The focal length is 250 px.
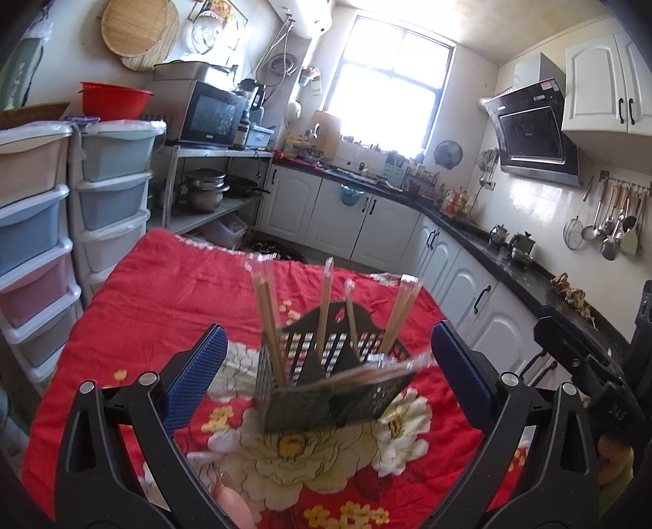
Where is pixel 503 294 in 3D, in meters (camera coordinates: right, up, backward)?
(0.626, -0.122, -0.718)

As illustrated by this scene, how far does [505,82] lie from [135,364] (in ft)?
10.420

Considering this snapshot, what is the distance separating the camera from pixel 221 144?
3.407ft

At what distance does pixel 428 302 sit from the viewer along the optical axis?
65.9 cm

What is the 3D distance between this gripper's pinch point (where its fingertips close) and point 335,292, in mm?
460

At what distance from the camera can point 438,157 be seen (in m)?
2.175

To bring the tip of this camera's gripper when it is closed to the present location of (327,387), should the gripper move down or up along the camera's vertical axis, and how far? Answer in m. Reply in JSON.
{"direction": "down", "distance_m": 0.090}

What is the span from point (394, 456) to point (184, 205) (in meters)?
1.398

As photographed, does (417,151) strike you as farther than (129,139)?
Yes

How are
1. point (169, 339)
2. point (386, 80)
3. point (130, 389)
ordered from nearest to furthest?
point (130, 389) < point (169, 339) < point (386, 80)

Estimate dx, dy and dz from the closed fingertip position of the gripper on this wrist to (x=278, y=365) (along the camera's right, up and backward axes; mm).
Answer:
(-50, -79, -120)

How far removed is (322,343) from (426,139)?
2567 millimetres

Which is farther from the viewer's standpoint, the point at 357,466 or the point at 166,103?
the point at 166,103

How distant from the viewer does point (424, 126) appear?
7.187ft

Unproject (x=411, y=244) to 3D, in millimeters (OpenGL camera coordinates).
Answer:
(689, 124, -1936)

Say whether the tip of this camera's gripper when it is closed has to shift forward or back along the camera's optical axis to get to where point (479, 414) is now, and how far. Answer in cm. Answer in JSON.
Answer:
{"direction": "back", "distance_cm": 7.0}

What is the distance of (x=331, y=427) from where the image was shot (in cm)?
26.7

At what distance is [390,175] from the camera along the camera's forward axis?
229.4 centimetres

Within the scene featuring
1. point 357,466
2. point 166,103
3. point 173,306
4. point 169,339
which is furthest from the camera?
point 166,103

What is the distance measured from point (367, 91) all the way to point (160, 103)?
2112mm

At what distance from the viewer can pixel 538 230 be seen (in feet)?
3.688

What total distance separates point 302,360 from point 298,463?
0.132 m

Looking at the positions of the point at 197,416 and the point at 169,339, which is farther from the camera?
the point at 169,339

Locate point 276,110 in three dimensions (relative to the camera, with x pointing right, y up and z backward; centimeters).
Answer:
(-43.7, 132.2, -192.4)

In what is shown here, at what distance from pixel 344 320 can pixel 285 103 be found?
2.207m

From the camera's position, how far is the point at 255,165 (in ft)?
6.181

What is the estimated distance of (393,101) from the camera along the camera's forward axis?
2.148 meters
